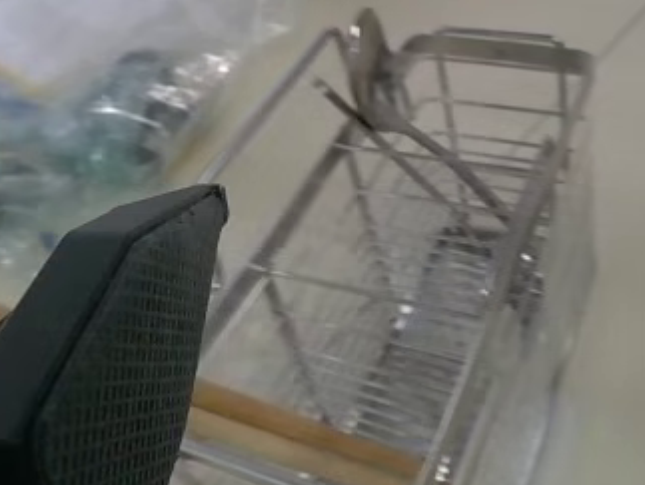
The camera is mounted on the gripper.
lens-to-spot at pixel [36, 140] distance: 18.9 in
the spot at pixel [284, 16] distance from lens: 23.3 in
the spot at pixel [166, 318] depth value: 3.4 in
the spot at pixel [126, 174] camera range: 19.4 in
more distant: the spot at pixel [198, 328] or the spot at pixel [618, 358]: the spot at pixel [618, 358]
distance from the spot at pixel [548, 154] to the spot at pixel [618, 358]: 5.1 in
